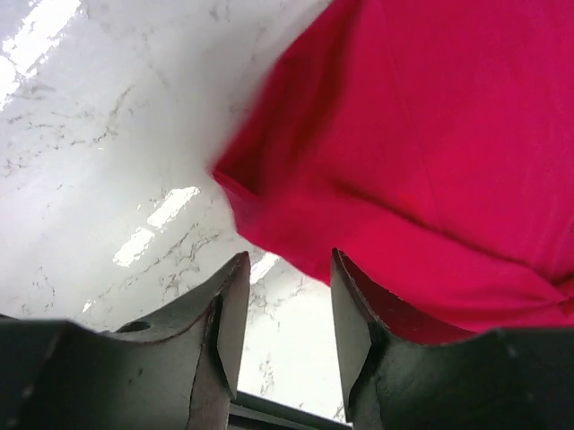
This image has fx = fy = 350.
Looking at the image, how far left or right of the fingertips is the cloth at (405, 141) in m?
My estimate is 0.068 m to the right.
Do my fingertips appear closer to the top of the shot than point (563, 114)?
No.
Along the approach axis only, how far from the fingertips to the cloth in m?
Around 0.083 m forward.
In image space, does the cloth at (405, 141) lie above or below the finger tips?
The cloth at (405, 141) appears above the finger tips in the photo.
